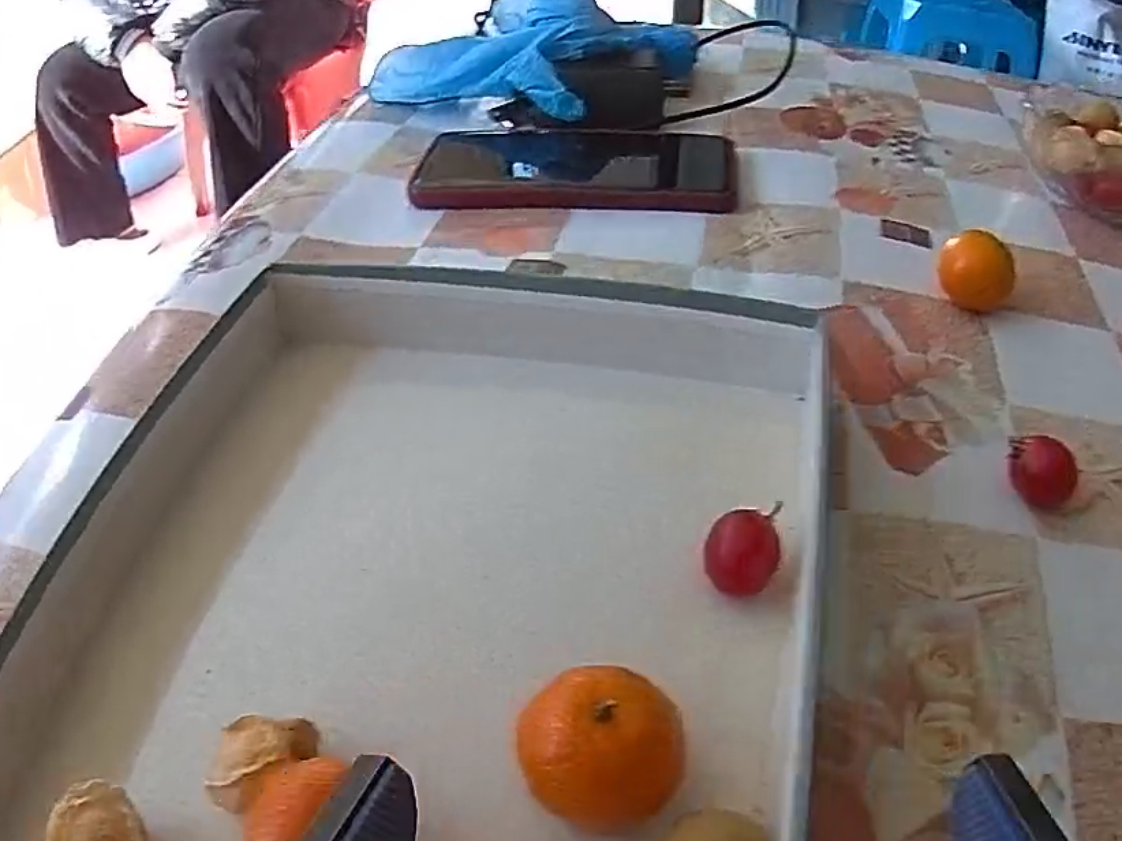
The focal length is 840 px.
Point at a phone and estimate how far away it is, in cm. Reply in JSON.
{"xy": [538, 167], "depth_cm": 37.9}
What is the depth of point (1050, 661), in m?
0.224
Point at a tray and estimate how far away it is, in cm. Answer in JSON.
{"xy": [401, 500], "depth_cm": 24.7}
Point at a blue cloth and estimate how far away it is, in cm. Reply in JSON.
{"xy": [546, 19], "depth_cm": 40.3}
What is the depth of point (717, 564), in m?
0.222
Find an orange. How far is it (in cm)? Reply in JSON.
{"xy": [599, 735], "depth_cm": 16.9}
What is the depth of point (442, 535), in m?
0.240
